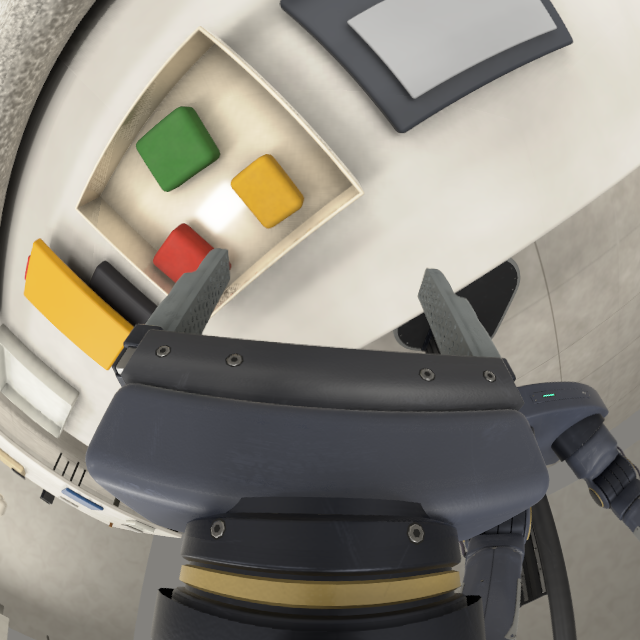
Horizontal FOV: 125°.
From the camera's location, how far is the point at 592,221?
0.966 metres

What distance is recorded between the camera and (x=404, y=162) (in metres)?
0.275

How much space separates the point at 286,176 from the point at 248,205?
4.8 centimetres

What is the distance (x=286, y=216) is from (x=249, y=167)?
0.207ft

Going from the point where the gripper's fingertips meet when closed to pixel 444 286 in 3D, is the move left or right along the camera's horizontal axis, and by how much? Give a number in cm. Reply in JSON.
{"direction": "right", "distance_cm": 6.0}

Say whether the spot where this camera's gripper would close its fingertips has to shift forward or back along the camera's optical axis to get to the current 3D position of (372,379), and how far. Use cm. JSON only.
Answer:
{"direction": "back", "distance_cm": 9.1}

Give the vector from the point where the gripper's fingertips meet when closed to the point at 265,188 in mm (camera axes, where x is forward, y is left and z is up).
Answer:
(100, 57, 101)

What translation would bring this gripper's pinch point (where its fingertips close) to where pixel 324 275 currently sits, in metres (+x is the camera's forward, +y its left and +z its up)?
(0.203, -0.002, 0.029)

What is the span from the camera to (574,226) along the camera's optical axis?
1.002m

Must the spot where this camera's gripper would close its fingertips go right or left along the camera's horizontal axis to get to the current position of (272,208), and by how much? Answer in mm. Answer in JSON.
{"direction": "left", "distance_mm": 51}

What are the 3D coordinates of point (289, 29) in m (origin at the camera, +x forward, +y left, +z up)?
(0.187, 0.030, 0.288)

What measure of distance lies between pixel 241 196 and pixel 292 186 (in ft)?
0.170

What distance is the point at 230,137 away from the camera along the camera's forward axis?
0.257 m

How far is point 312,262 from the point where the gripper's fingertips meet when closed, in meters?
0.198

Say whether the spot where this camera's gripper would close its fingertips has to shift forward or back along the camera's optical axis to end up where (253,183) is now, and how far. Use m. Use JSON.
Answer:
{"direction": "forward", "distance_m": 0.097}

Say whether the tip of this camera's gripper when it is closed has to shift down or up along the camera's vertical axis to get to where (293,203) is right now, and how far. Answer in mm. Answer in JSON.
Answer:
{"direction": "up", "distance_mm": 87}

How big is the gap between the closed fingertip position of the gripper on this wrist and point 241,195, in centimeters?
16.5

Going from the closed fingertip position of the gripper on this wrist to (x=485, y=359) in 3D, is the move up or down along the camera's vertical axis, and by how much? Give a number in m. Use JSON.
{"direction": "down", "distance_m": 0.039}

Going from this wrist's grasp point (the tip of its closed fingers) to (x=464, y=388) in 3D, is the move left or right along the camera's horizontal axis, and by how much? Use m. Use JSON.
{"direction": "right", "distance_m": 0.035}

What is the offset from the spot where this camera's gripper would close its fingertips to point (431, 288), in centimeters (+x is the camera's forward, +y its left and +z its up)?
(-1.4, -5.6, -1.0)
